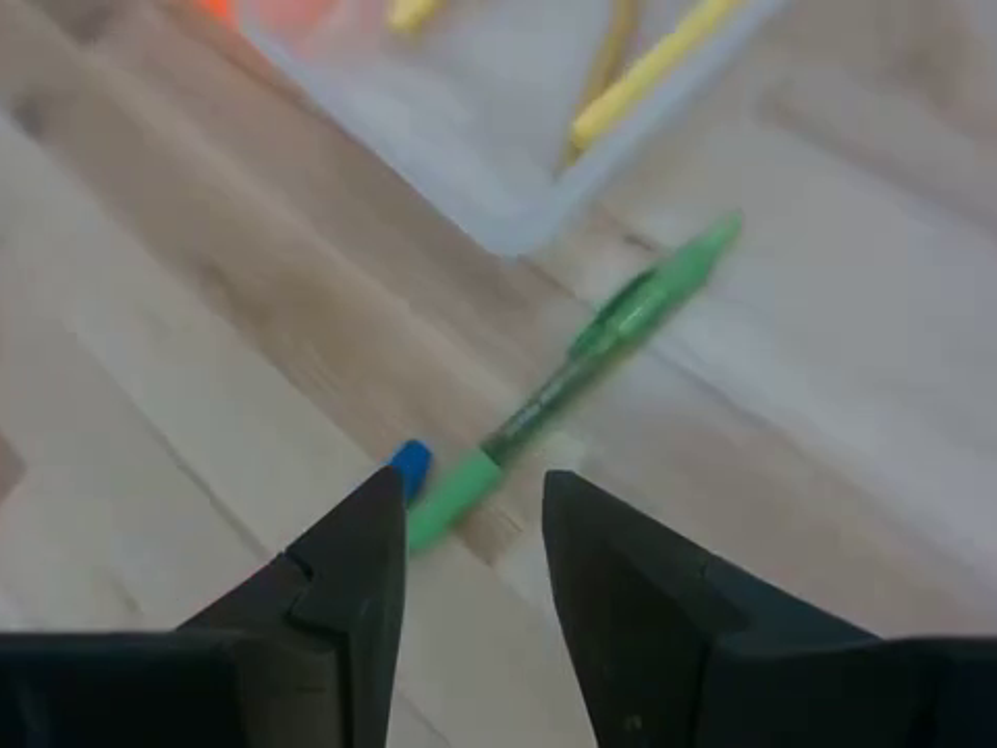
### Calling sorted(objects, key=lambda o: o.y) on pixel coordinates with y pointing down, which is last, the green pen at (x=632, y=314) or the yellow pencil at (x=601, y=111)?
The green pen

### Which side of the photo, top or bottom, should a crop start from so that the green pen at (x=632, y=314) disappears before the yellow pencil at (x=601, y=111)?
Bottom

